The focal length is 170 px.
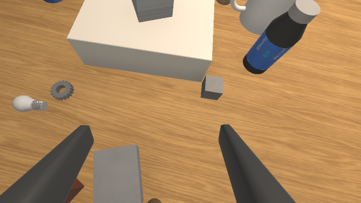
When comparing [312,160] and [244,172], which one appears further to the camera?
[312,160]

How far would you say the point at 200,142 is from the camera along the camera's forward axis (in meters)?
0.256

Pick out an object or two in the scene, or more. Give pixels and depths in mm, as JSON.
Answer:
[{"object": "box", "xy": [147, 42], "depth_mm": 232}, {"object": "bulb", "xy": [28, 103], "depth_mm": 224}, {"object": "gear", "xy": [58, 87], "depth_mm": 251}, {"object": "block", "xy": [117, 179], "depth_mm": 196}, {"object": "bottle", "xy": [280, 36], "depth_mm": 233}, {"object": "mug", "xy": [267, 1], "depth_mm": 289}]

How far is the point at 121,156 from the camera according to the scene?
205 mm

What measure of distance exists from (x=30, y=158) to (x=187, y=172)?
209 mm

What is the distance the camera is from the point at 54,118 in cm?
24.1

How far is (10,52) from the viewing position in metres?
0.269

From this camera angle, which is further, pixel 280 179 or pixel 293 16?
pixel 280 179

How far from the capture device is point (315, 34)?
1.213 ft

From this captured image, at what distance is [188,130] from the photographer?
0.260m

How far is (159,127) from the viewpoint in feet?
0.840

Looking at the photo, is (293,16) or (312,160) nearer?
(293,16)

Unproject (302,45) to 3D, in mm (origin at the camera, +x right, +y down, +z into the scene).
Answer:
(242, -111, 353)

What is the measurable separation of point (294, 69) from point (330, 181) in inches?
7.35

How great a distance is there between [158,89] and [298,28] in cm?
20.5

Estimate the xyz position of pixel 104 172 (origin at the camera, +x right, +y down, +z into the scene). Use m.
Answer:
(-0.089, 0.083, 0.196)

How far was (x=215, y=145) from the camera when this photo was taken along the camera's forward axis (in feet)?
0.844

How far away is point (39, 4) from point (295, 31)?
0.438 meters
